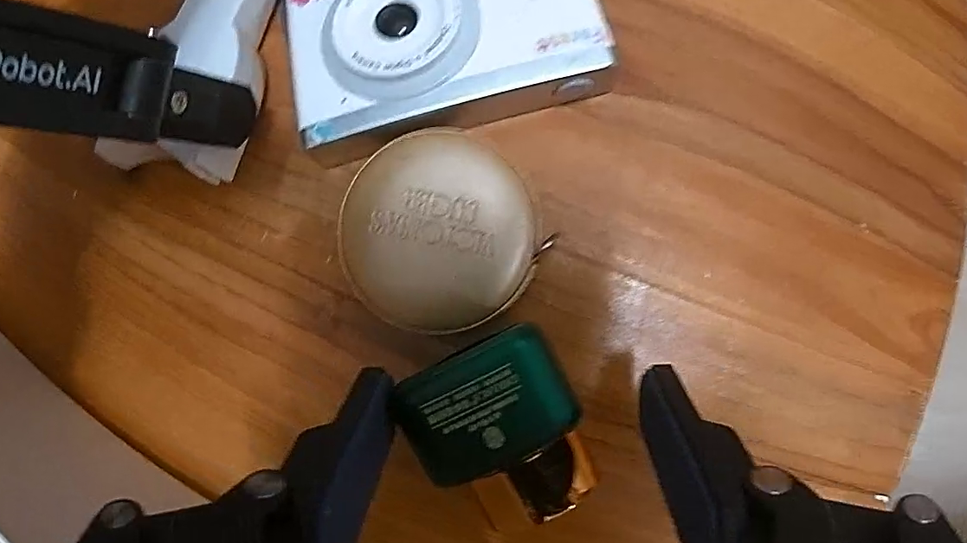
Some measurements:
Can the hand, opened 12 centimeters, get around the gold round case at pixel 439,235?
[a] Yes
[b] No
a

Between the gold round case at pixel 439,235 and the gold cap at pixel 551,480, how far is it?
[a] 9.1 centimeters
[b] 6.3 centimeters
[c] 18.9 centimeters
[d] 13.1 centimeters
b

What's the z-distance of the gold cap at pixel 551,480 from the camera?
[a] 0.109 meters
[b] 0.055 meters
a

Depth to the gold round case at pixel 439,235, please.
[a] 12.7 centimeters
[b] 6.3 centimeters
a

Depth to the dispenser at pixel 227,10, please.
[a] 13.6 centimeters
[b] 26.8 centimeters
a

